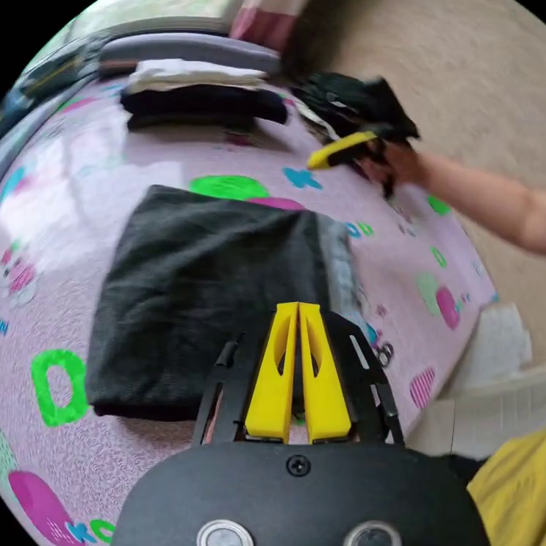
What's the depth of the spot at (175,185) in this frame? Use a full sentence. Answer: The distance from the camera to the spot at (175,185) is 13.7in.
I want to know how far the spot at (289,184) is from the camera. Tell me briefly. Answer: From the lens, the spot at (289,184) is about 18.2in away.
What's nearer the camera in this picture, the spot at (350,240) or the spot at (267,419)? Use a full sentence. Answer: In this photo, of the spot at (350,240) and the spot at (267,419), the one closer to the camera is the spot at (267,419).
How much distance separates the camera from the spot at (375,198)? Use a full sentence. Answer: Along the camera's viewing axis, the spot at (375,198) is 24.2in out.
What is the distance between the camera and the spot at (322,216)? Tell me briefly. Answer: The spot at (322,216) lies at roughly 15.6in from the camera.
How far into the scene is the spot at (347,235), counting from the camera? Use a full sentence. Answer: The distance from the camera to the spot at (347,235) is 15.6in.
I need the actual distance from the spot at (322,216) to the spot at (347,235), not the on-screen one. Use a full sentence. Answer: As the crow flies, the spot at (322,216) to the spot at (347,235) is 2.5in.
